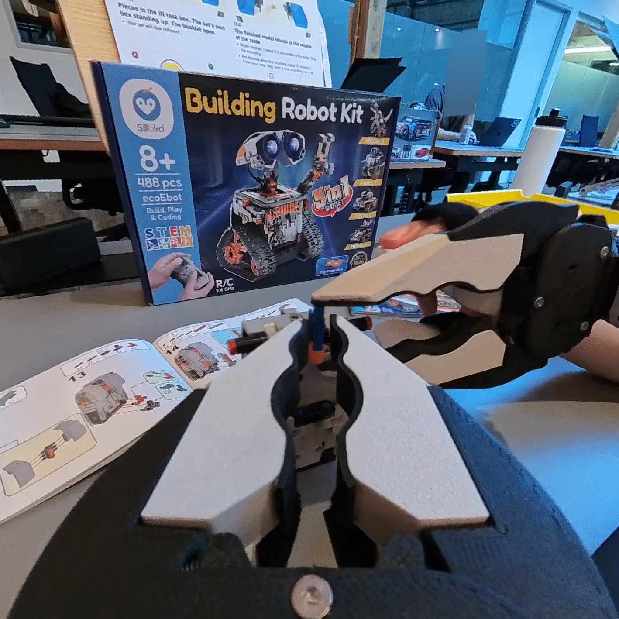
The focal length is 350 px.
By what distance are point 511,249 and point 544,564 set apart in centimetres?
14.6

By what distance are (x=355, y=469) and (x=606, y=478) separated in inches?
11.00

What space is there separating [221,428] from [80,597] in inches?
1.47

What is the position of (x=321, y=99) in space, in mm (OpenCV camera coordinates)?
(14, -220, 410)

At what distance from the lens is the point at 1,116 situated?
1.664 metres

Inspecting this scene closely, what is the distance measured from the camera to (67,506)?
7.99 inches

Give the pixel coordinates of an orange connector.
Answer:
(315, 355)

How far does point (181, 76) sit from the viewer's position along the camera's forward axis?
1.130 feet

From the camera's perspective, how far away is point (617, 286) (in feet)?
0.598

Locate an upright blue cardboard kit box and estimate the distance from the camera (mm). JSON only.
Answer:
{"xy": [257, 187], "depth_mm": 420}

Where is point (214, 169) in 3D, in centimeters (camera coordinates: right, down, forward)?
(-9.7, -14.0, 39.0)

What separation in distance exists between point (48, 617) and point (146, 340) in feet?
1.107

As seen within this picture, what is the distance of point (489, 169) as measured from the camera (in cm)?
269.9

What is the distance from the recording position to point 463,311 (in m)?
0.217

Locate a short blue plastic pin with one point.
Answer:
(314,318)

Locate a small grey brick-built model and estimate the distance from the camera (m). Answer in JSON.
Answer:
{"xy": [314, 436], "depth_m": 0.204}

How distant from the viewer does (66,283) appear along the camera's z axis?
463 mm

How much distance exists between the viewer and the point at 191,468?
0.232 ft

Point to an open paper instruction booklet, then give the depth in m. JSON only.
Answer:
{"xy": [39, 423], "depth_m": 0.251}
